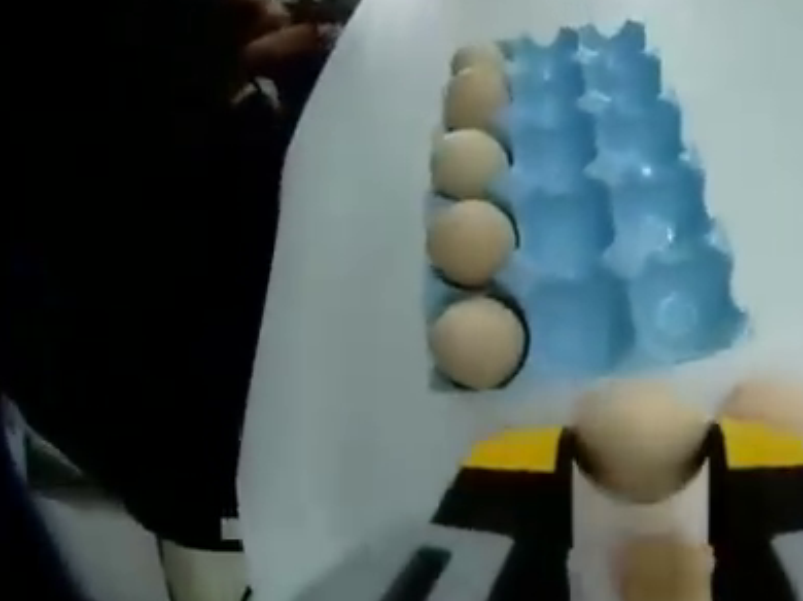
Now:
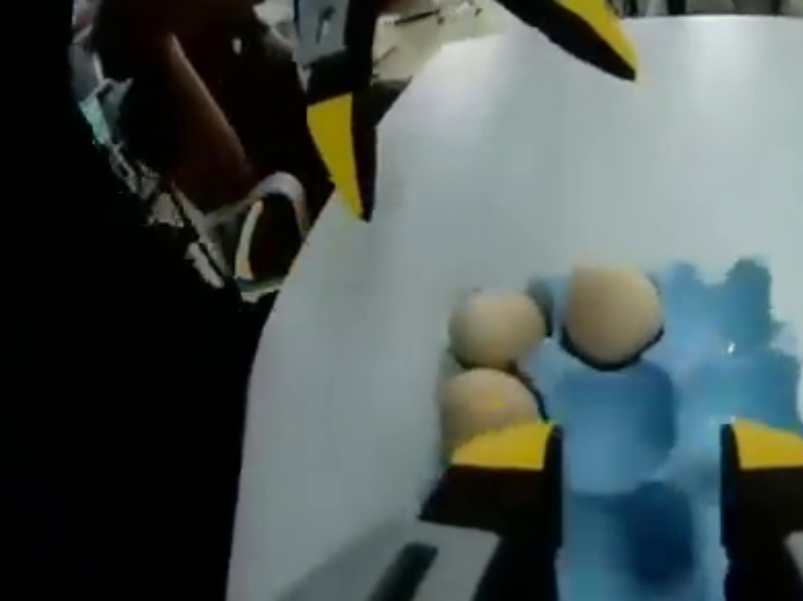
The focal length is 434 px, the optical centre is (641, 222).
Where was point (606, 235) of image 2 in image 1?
[543, 31]
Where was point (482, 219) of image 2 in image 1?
[457, 37]
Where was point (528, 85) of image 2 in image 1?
out of view
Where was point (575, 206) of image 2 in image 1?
[521, 20]
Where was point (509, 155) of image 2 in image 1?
[471, 1]
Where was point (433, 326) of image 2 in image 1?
[429, 95]
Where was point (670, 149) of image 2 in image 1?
out of view
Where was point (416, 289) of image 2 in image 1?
[415, 80]
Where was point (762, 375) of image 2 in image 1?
[638, 72]
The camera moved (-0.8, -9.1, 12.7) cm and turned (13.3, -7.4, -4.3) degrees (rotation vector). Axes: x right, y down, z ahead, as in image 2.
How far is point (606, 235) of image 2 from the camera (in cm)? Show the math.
Same point in image 1: (543, 31)
Lens distortion: too large to triangulate
Depth ≈ 24.7 cm
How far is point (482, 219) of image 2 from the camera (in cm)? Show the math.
Same point in image 1: (457, 37)
Lens distortion: too large to triangulate
Depth ≈ 26.5 cm
